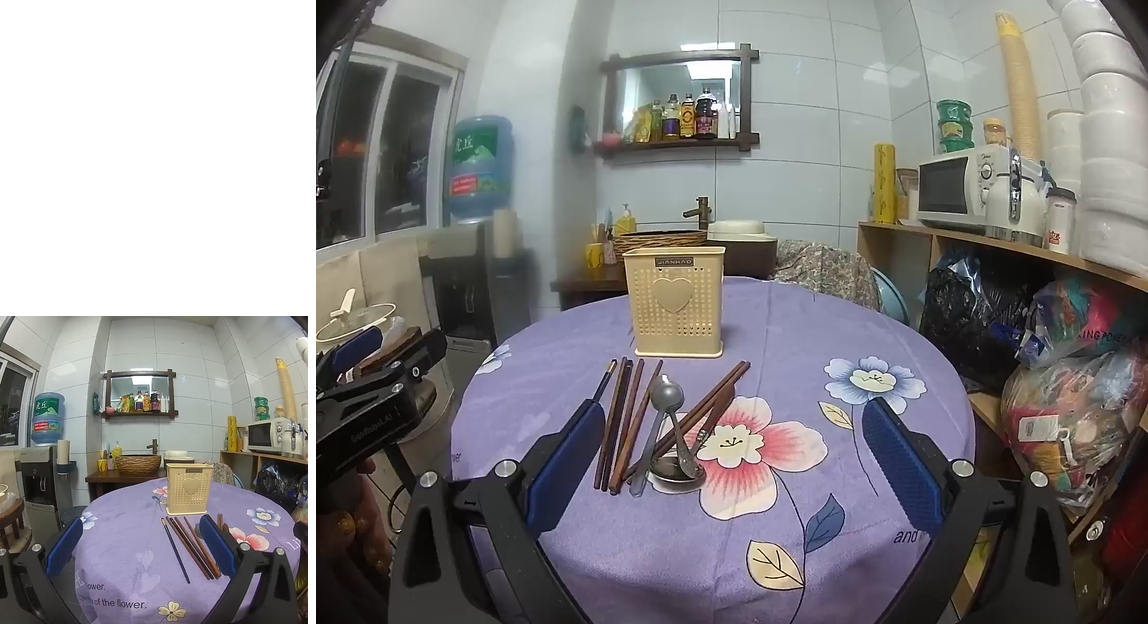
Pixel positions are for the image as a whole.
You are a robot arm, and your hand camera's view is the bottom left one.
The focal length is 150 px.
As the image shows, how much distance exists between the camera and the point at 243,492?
2.091 ft

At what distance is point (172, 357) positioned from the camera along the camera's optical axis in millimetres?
1326

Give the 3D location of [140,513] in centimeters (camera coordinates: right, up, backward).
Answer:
(-4.2, -13.8, -45.0)

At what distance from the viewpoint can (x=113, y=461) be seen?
131.1 centimetres

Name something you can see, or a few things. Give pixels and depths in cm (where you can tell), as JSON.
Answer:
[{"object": "cream perforated utensil holder", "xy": [188, 488], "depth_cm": 42.7}, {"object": "sink counter", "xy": [109, 477], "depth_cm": 102.6}, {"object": "stool", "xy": [6, 524]}, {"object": "water dispenser", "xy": [43, 468]}, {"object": "purple flowered table", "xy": [129, 541], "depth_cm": 30.0}]

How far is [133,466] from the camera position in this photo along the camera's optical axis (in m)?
1.059

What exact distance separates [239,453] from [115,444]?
1.205 metres

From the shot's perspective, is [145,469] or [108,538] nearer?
[108,538]

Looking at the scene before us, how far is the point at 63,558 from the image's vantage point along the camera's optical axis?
2.50 inches

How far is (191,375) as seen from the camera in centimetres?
137.2

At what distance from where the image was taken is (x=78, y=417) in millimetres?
993

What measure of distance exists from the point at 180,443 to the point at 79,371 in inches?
47.85

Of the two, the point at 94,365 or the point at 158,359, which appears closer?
the point at 94,365

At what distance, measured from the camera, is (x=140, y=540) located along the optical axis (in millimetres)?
306

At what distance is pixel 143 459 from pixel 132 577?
894 millimetres

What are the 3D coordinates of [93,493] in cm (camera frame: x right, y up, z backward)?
(-50.2, -20.1, -113.7)

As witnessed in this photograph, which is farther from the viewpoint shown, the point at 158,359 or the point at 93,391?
the point at 158,359

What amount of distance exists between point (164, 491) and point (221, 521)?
338 millimetres
